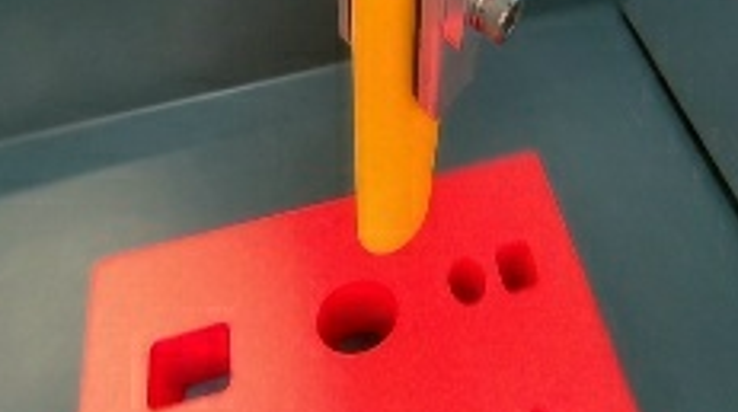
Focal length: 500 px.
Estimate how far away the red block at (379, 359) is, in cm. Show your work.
True size: about 22.9 cm
Opposite edges: (87, 359), (615, 359)
Apparent size = 615 - 87 = 528 px
Distance from the camera = focal length * true size / apparent size = 500 * 22.9 / 528 = 21.7 cm
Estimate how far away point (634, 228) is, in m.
0.303
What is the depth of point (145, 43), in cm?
32.2
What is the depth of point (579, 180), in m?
0.318
